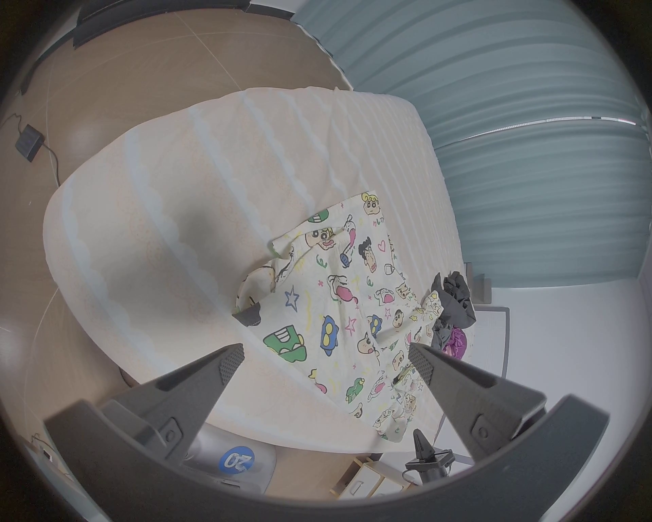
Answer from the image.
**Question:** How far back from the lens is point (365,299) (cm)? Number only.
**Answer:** 27.5

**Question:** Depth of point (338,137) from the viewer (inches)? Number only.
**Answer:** 10.9

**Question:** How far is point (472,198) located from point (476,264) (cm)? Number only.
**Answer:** 79.8

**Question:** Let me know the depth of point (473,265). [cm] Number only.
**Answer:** 157.1

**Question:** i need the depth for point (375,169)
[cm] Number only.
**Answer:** 35.3

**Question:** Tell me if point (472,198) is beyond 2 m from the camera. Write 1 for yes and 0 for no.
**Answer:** 0

